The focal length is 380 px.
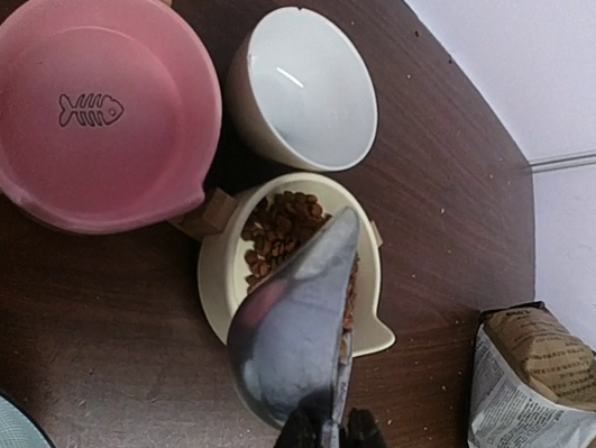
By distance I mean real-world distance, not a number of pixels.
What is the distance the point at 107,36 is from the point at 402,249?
0.33m

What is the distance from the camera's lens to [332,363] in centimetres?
8.9

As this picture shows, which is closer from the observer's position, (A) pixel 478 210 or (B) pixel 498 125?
(A) pixel 478 210

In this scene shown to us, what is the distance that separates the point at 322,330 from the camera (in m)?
0.09

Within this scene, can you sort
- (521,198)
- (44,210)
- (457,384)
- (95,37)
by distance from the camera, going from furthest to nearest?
(521,198) > (457,384) > (95,37) > (44,210)

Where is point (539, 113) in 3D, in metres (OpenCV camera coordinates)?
(0.522, -0.245, 0.685)

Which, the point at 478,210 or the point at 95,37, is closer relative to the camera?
the point at 95,37

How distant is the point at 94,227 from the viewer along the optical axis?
0.14m

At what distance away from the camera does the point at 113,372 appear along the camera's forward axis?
0.624 ft

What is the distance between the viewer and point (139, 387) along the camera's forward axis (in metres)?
0.20

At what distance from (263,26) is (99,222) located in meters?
0.15

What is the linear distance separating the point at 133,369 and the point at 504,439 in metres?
0.41

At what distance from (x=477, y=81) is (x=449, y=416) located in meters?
0.59

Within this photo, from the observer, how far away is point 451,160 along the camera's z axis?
1.638 ft

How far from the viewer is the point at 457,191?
502 mm

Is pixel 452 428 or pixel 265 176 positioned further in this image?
pixel 452 428

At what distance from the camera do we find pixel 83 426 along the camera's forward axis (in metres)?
0.17

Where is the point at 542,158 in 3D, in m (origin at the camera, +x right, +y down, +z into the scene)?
(0.646, -0.178, 0.848)

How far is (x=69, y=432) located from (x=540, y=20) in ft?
2.43

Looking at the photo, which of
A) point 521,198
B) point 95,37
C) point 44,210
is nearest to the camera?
point 44,210

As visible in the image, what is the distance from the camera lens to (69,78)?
16.4 cm

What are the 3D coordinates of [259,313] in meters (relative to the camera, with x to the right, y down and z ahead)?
(-0.011, 0.025, 0.102)

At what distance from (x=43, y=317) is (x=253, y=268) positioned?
12.7cm
